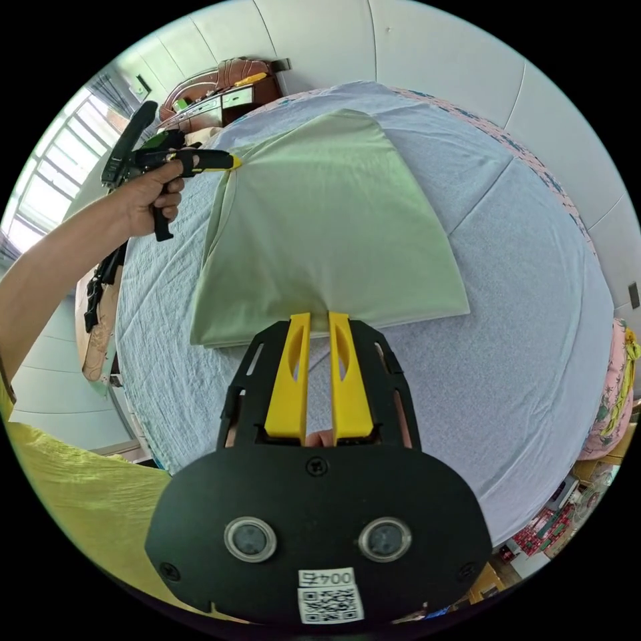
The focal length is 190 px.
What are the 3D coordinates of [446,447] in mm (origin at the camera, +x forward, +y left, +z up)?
(148, -132, -130)

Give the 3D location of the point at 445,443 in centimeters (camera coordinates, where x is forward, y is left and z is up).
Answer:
(14.9, -13.1, -12.5)

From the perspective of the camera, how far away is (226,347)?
20.0 cm

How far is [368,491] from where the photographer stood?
0.039 meters

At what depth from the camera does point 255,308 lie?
183 mm

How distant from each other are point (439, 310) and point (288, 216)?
0.635 ft

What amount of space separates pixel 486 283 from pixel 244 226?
0.300 m

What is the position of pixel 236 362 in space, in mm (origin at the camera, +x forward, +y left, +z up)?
(196, 97, -41)

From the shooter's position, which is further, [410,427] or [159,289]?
[159,289]

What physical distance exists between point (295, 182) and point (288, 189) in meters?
0.015

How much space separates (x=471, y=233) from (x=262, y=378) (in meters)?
0.280

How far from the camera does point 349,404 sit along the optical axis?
68 millimetres

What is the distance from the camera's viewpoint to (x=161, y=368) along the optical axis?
0.211 m

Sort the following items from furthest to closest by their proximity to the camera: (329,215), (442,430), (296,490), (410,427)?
(329,215) → (442,430) → (410,427) → (296,490)

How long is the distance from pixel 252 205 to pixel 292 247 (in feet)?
0.307

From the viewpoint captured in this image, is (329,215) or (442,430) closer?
(442,430)

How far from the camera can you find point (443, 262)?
0.544 ft

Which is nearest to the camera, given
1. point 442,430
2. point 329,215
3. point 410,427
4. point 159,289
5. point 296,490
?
point 296,490

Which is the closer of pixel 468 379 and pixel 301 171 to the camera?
pixel 468 379

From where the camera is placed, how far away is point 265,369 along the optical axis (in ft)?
0.266

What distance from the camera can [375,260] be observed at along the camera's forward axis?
178mm

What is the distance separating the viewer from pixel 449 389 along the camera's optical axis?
0.159 metres

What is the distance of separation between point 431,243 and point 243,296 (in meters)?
0.210
